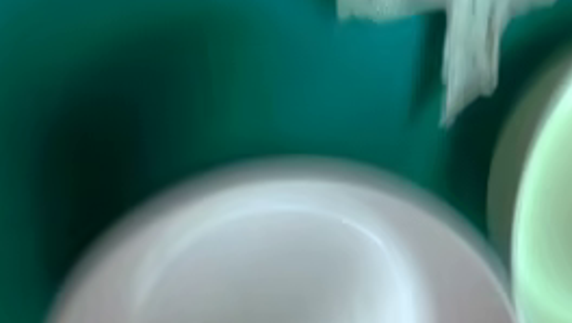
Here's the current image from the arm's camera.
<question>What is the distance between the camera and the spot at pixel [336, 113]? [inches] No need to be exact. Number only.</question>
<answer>8</answer>
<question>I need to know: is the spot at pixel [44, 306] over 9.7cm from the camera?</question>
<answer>yep</answer>
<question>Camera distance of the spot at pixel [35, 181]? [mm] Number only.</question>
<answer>198</answer>
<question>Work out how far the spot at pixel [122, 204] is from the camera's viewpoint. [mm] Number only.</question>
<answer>202</answer>
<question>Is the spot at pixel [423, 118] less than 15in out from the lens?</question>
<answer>yep</answer>
